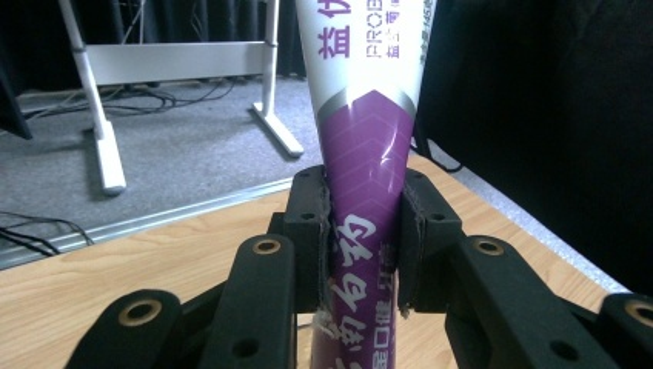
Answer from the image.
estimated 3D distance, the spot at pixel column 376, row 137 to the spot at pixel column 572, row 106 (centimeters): 118.3
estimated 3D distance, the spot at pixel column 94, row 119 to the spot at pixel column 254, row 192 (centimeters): 70.4
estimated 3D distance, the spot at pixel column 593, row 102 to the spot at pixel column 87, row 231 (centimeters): 155.8
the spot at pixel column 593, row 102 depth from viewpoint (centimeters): 94.7
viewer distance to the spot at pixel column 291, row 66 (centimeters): 217.8
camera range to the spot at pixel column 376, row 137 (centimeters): 8.4
